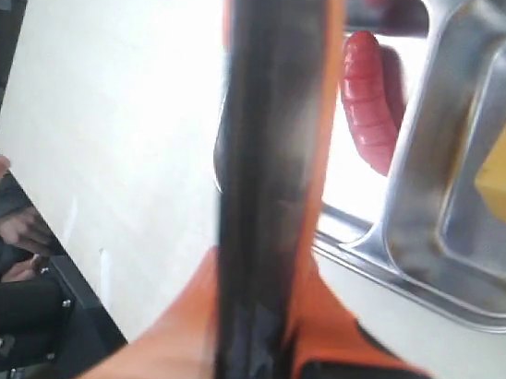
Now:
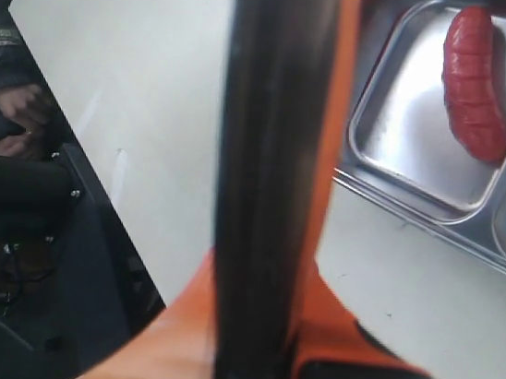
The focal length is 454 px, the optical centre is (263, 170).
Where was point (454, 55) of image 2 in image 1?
[346, 81]
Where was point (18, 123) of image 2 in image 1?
[24, 248]
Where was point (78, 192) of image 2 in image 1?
[68, 301]
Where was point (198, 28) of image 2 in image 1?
[145, 117]
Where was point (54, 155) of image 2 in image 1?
[43, 271]
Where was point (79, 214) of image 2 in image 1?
[74, 323]
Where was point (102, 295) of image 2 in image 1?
out of view
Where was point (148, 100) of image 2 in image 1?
[116, 195]
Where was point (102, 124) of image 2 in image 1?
[82, 228]
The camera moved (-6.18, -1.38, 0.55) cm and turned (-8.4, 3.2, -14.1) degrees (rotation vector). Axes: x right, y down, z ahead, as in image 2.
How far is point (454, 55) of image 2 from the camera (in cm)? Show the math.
Match in image 1: (346, 81)
Lens distortion: small
Without the rotation = (346, 81) rotated by (8.4, -3.2, 14.1) degrees = (351, 32)
Parallax in x = 351 - 454 = -103 px
Pixels from centre = 351 - 263 = 88 px
Depth = (focal length · move right - pixels from centre · move ahead) / parallax = (454 · (-6.18) - 88 · 0.55) / (-103) = (-2805.72 - 48.4) / (-103) = -2854.12 / (-103) = 27.7 cm
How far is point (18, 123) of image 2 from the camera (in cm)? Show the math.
Match in image 1: (24, 248)
Lens distortion: small
Without the rotation = (24, 248) rotated by (8.4, -3.2, 14.1) degrees = (-12, 118)
Parallax in x = -12 - 18 = -30 px
Pixels from centre = -12 - 263 = -275 px
Depth = (focal length · move right - pixels from centre · move ahead) / parallax = (454 · (-6.18) - (-275) · 0.55) / (-30) = (-2805.72 - (-151.25)) / (-30) = -2654.47 / (-30) = 88.5 cm
